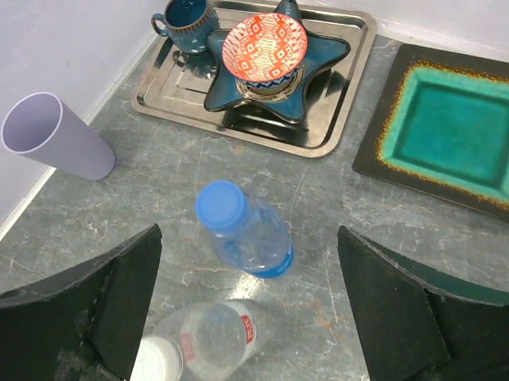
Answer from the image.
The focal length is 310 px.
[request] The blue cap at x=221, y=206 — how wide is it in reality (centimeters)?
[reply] about 3.4 cm
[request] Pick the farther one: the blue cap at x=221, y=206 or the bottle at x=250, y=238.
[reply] the bottle
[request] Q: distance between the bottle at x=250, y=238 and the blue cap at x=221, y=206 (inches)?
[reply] about 1.6 in
